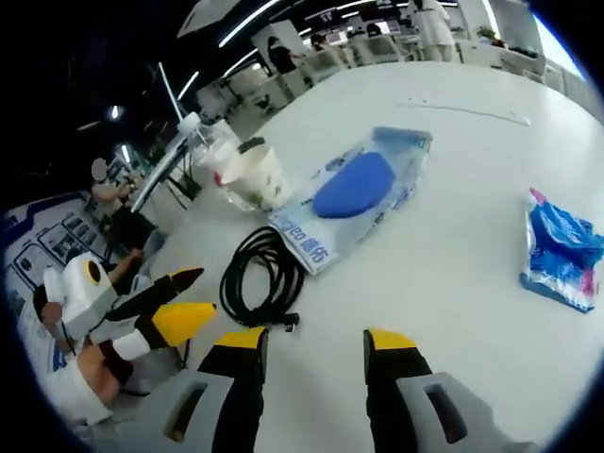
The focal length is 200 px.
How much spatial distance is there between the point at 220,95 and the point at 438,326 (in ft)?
17.813

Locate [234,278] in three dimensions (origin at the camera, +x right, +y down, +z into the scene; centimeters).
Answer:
(-9.3, 5.3, 22.3)

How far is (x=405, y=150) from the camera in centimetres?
20.8

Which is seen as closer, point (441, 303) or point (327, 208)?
point (441, 303)

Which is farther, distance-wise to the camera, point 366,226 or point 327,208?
point 327,208

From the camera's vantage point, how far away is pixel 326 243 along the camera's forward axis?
19.0cm

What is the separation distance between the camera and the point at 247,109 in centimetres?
378.0

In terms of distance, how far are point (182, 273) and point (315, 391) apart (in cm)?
19.0

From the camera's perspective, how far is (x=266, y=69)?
3.133m

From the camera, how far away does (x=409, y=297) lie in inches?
5.56

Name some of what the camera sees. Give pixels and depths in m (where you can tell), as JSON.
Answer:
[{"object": "red label", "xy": [217, 178], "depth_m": 0.247}, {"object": "thin white strip", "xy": [472, 111]}, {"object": "small blue packet", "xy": [561, 247]}, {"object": "coiled black cable", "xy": [262, 276]}]

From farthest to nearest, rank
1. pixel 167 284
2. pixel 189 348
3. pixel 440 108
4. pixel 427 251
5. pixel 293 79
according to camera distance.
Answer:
pixel 293 79
pixel 440 108
pixel 189 348
pixel 167 284
pixel 427 251

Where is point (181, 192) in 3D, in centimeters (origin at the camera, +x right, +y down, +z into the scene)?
(-104.1, -34.4, 132.2)

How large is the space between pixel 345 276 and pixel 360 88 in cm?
58.4

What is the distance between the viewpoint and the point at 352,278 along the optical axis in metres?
0.173

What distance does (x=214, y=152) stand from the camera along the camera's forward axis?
0.728ft

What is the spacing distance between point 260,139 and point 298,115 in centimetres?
14.8

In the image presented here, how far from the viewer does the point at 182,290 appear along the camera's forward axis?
7.56 inches
